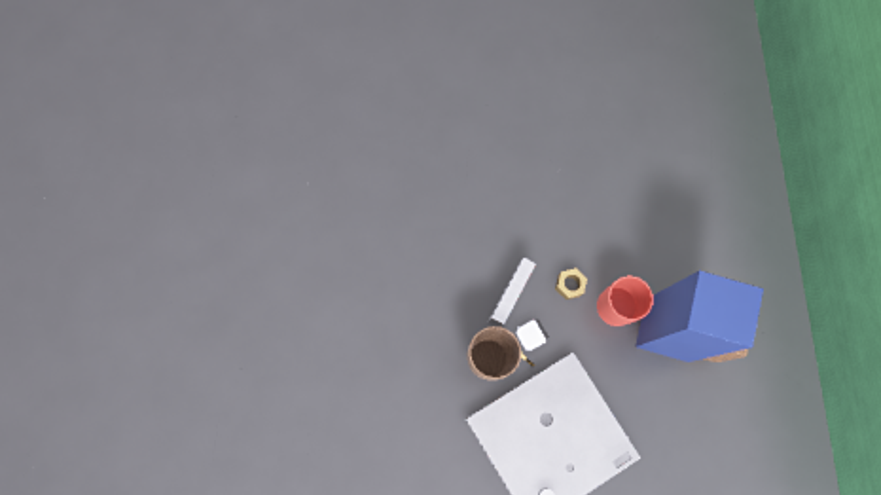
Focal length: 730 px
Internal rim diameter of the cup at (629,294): 6cm
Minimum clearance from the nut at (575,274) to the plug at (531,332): 5cm
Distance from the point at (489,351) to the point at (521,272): 12cm
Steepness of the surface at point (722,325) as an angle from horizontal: 1 deg
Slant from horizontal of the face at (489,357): 0 deg
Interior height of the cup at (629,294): 6cm
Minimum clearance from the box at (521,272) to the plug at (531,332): 2cm
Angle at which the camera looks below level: 76 deg
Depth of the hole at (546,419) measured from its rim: 1cm
